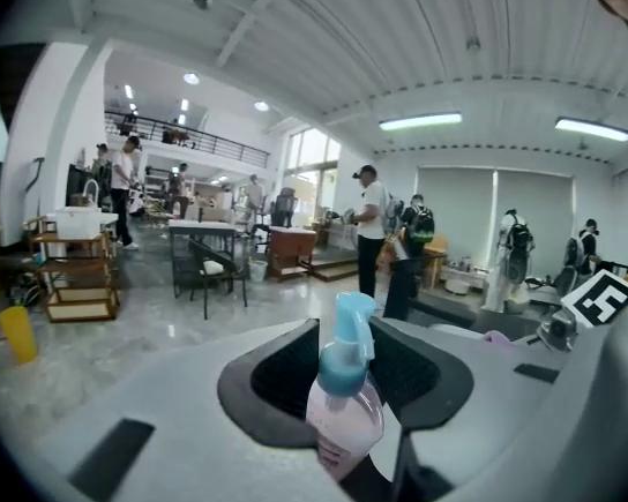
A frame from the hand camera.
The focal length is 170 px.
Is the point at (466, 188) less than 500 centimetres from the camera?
yep
